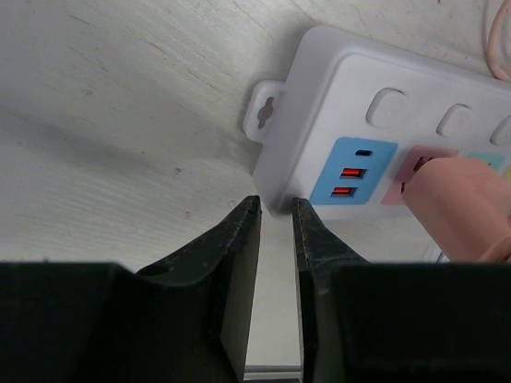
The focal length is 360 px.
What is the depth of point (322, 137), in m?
0.136
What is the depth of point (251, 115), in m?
0.151
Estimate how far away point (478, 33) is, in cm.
17.7
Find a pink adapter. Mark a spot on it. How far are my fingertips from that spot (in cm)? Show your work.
Where the fingertips would meet: at (275, 205), depth ≈ 14.9 cm
Pink adapter: at (457, 197), depth ≈ 13.9 cm
Ahead = object depth - fingertip depth = 13.9 - 14.9 = -1.0 cm
Right of the fingertips ≈ 7.1 cm
Down from the fingertips ≈ -0.4 cm
Distance = √(ahead² + right² + down²) = √((-1.0)² + 7.1² + (-0.4)²) = 7.2 cm
